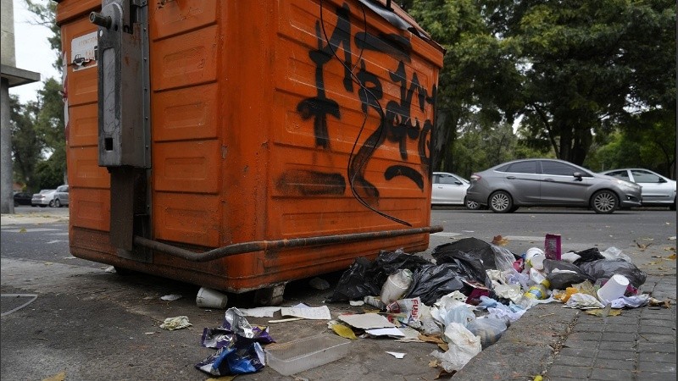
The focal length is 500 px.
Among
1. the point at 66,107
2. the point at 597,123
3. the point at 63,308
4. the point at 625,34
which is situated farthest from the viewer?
the point at 597,123

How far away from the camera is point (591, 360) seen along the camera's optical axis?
7.33ft

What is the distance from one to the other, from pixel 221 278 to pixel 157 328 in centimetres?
45

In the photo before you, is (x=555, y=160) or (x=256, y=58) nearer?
(x=256, y=58)

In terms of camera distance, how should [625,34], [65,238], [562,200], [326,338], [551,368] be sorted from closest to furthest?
[551,368], [326,338], [65,238], [562,200], [625,34]

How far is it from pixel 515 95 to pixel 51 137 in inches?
1123

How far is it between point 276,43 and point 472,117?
24809 mm

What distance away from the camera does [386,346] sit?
2637mm

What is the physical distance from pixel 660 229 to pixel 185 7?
7.86 meters

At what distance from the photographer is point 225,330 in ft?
8.52

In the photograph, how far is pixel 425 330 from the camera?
2893 mm

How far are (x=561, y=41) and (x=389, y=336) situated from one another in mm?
14369

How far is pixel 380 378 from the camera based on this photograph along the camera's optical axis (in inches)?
87.7

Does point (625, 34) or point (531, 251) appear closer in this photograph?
point (531, 251)

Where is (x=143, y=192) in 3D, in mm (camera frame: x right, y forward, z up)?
(-1293, 3305, -14)

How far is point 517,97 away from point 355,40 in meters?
13.6

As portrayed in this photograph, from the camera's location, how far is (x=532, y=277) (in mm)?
3826

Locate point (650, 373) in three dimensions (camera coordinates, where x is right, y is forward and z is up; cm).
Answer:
(129, 206, -76)

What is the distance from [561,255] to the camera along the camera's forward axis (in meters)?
4.68

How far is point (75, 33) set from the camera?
379 cm

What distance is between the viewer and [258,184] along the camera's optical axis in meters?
2.94

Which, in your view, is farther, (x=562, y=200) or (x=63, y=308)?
(x=562, y=200)

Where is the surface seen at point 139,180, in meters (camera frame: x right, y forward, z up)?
(-1.31, 3.28, 0.06)
